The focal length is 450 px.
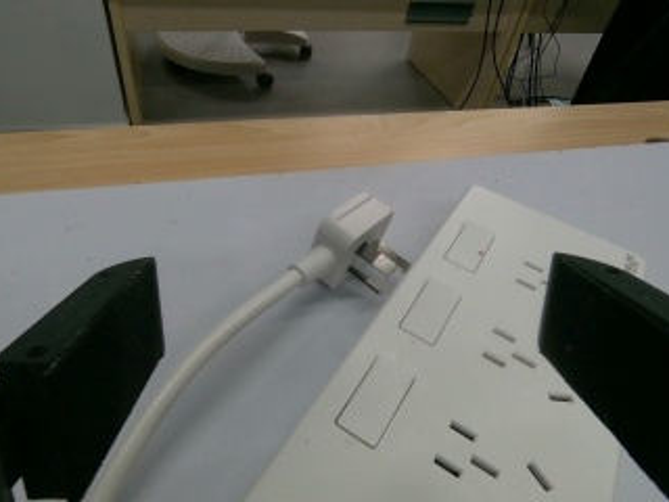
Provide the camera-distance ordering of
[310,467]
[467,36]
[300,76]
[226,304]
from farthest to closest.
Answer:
[300,76], [467,36], [226,304], [310,467]

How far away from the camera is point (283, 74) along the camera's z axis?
182.2 centimetres

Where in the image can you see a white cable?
(205, 354)

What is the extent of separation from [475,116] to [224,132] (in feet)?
0.704

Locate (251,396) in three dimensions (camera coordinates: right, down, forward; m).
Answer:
(-0.030, 0.053, 0.164)

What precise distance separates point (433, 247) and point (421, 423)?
0.081m

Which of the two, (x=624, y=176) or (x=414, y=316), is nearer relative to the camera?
(x=414, y=316)

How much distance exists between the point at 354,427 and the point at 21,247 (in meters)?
0.168

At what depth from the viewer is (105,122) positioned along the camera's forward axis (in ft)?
4.179

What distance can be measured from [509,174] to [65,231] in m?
0.259

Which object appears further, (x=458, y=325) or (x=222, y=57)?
(x=222, y=57)

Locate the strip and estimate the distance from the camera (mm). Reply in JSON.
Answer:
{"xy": [475, 367], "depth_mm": 158}

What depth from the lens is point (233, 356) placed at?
174mm

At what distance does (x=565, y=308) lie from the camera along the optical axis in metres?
0.094

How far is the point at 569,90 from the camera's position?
177.5 centimetres

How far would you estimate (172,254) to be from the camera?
0.676 ft

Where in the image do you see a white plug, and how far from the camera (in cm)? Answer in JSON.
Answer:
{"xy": [352, 241], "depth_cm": 18.3}

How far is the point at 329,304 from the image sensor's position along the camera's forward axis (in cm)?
20.0

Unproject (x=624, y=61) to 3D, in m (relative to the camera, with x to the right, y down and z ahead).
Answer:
(0.778, -0.511, 1.271)

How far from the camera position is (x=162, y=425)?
0.151 meters
